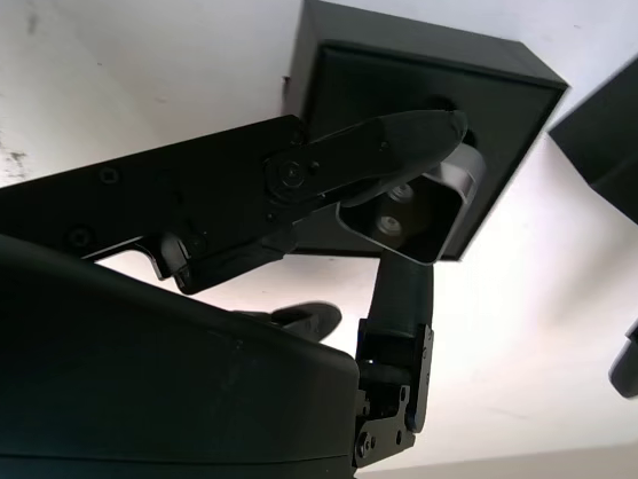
the depth at the box seen at <432, 62>? [inches]
5.1 in
Between the point at <181, 57> and the point at <34, 105>, how far is it? [inches]
2.3 in
What is the depth value of the point at <181, 57>? [inches]
6.2 in
From where the camera sits, does the point at <34, 105> lie nearer than the point at <504, 78>?
nope
What's the camera's distance to the point at <499, 417>? [inches]
20.8 in
Does the gap between the lens and the point at <574, 466> exceed 20 in?
yep
So how far away from us is the point at <471, 207> in this picture? [inches]
7.0 in
